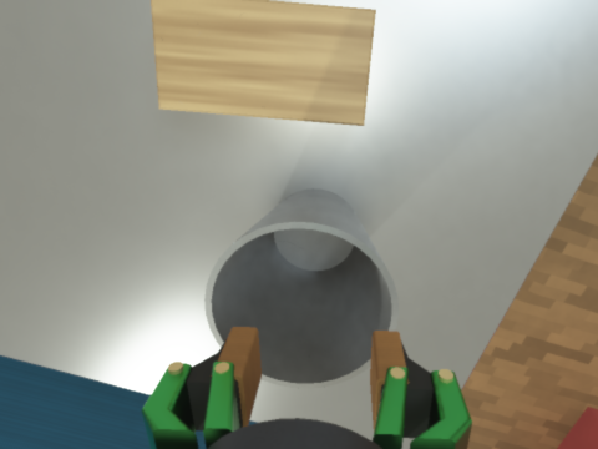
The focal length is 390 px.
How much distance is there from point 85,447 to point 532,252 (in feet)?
1.858

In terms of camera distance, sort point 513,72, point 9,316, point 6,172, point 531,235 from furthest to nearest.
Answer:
1. point 9,316
2. point 6,172
3. point 531,235
4. point 513,72

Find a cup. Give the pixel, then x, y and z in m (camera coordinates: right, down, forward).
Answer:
[304, 291], at (0.004, 0.042, 0.249)

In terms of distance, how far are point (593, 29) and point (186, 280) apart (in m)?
0.295

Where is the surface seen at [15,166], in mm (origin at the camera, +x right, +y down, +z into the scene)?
(-180, -37, 268)

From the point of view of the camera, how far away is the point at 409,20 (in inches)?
8.35

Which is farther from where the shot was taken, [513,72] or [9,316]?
[9,316]

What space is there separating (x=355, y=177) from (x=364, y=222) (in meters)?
0.031

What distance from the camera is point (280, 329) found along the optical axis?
217mm

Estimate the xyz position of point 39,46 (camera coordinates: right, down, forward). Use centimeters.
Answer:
(-14.8, -10.2, 23.9)

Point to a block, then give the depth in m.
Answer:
[263, 59], 0.186 m

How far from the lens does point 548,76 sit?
213 millimetres

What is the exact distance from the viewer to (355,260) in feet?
0.809

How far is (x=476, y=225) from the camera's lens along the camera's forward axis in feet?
0.818

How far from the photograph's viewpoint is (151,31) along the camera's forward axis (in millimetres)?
230

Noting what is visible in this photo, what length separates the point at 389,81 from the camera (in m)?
0.224

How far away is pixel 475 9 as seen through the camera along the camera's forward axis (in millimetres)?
206

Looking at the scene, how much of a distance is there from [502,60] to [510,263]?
13.1 cm

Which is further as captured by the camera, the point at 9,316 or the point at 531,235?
the point at 9,316
